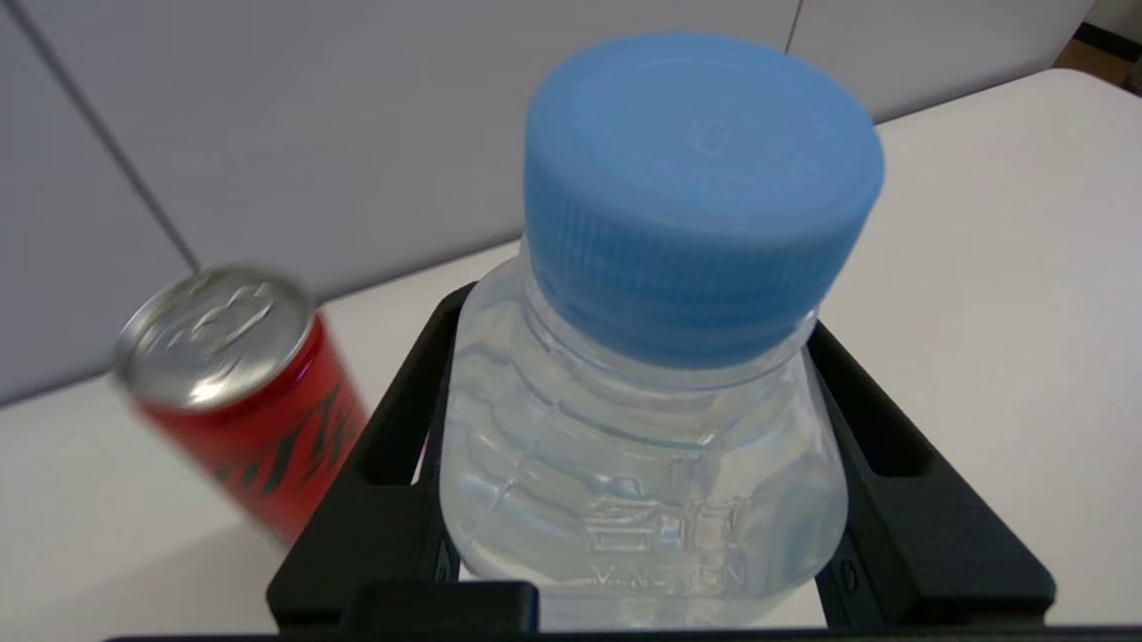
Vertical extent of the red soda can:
15.0 cm
